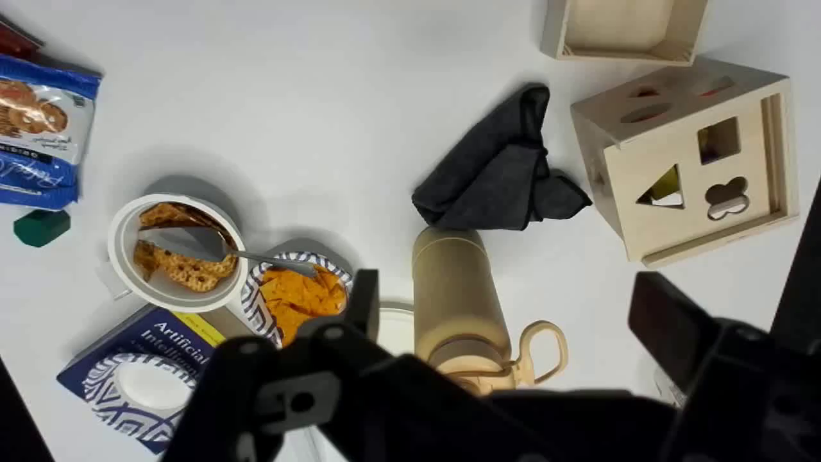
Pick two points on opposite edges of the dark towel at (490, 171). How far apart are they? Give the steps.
True span: about 16.0 cm
Edges: (413, 201), (546, 151)
Span in the image = sqrt((546 - 413)^2 + (201 - 151)^2) = 142 px
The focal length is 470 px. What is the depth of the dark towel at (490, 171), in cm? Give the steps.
Depth = focal length * true span / span in the image = 470 * 16.0 / 142 = 53.0 cm
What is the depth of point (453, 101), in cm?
51.8
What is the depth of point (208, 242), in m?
0.560
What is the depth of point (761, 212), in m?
0.438
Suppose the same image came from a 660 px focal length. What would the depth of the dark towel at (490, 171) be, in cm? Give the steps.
Depth = focal length * true span / span in the image = 660 * 16.0 / 142 = 74.4 cm
